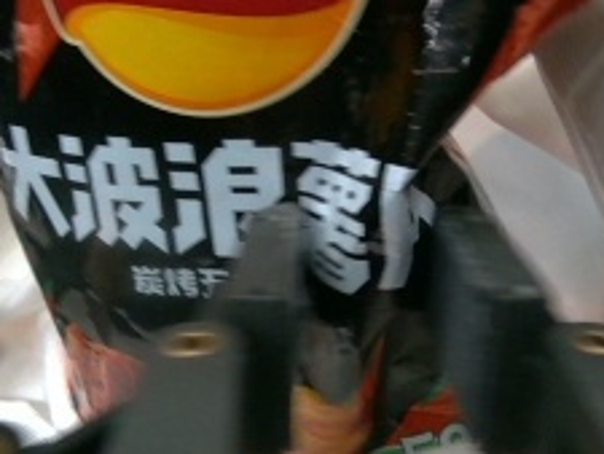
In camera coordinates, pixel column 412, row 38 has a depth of 8.6 cm.
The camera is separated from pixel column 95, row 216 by 12.7 cm.
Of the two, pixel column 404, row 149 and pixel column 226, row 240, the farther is pixel column 226, row 240.
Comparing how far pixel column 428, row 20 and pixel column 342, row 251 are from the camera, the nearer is pixel column 428, row 20.
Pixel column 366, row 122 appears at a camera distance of 9.5 cm.
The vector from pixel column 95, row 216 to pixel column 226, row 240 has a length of 3.0 cm.
